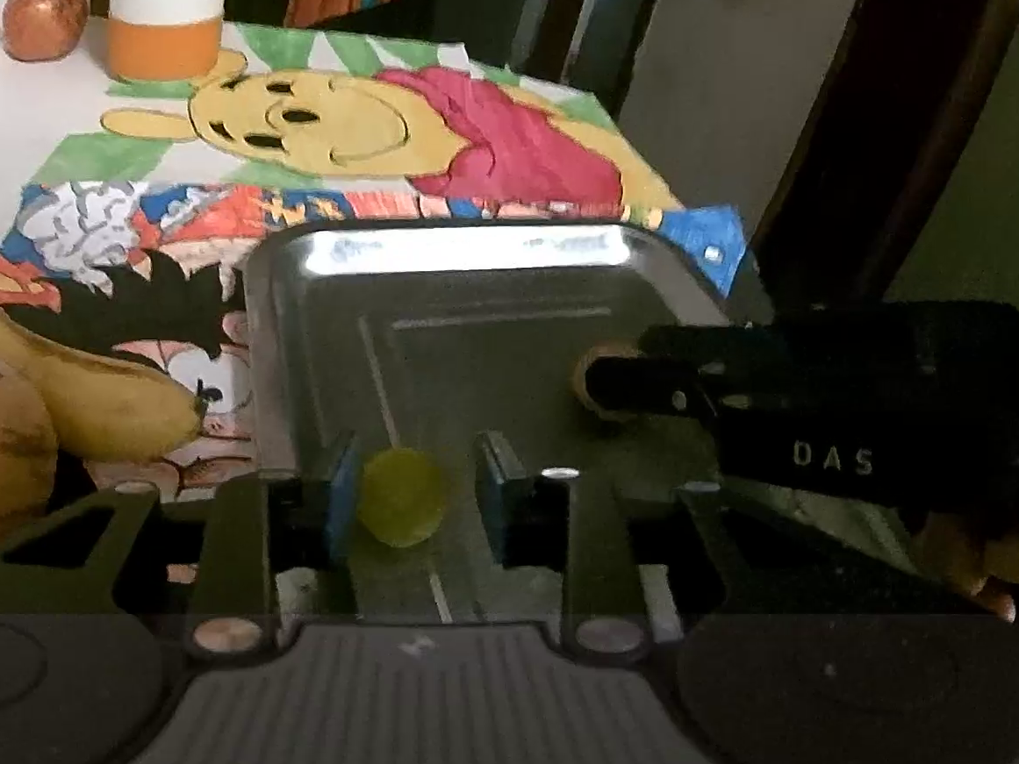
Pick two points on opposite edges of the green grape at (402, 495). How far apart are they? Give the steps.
Real size ≈ 2.8 cm
Opposite edges: (397, 548), (408, 449)
Size in pixels = √((408 − 397)² + (548 − 449)²) = 100 px
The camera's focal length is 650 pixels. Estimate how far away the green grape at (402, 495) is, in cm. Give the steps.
Distance = focal length × real size / size in pixels = 650 × 2.8 / 100 = 18.2 cm
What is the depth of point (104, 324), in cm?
21.9
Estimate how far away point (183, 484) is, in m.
0.18
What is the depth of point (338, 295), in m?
0.26
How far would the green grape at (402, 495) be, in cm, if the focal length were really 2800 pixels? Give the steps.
Distance = focal length × real size / size in pixels = 2800 × 2.8 / 100 = 78.4 cm
